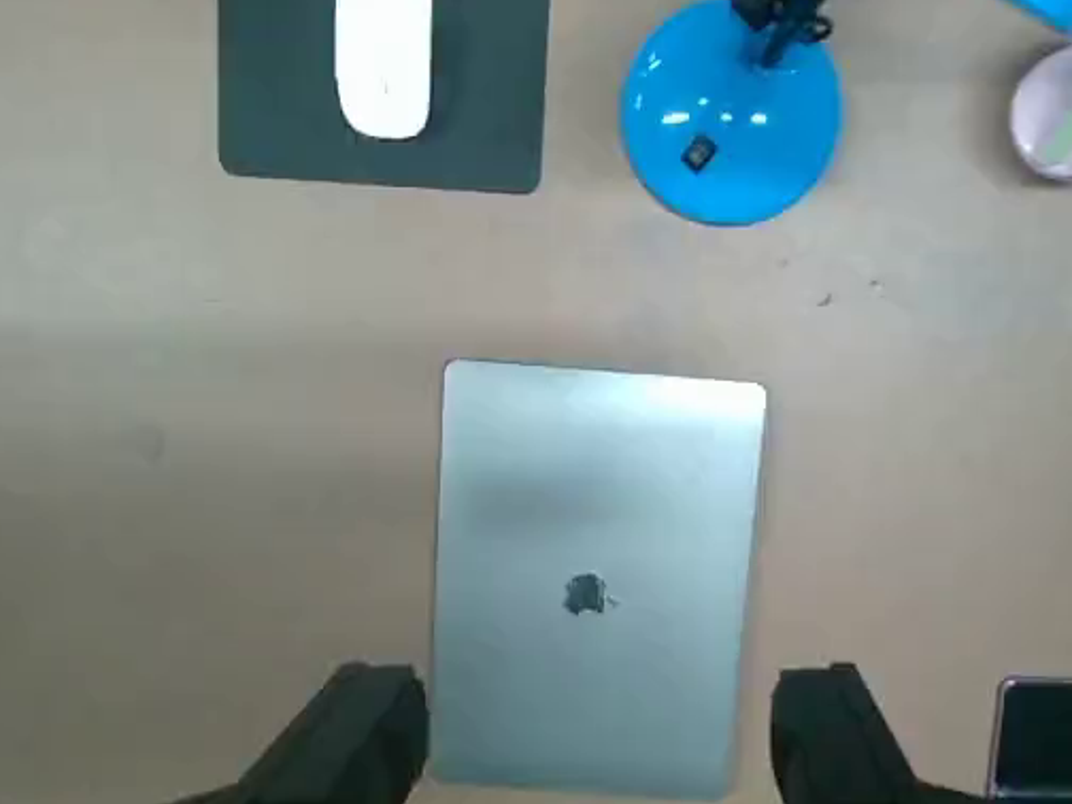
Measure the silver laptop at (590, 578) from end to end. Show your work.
True size ≈ 29.9 cm
Edge pixels: (574, 788), (606, 372)
Apparent size = √((606 - 574)² + (788 - 372)²) = 417 px
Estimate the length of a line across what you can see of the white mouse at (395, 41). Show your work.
True size ≈ 5.9 cm
Edge pixels: (335, 41), (430, 41)
Apparent size = 430 - 335 = 95 px
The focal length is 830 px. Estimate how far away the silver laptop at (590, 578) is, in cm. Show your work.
Depth = focal length × true size / apparent size = 830 × 29.9 / 417 = 59.5 cm
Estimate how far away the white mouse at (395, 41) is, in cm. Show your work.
Depth = focal length × true size / apparent size = 830 × 5.9 / 95 = 51.5 cm
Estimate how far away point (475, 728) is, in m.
0.58
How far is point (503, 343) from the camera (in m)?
0.54
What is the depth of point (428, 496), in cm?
55.6
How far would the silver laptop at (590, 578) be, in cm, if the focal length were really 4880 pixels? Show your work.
Depth = focal length × true size / apparent size = 4880 × 29.9 / 417 = 349.9 cm
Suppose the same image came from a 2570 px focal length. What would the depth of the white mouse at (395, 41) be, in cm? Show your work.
Depth = focal length × true size / apparent size = 2570 × 5.9 / 95 = 159.6 cm
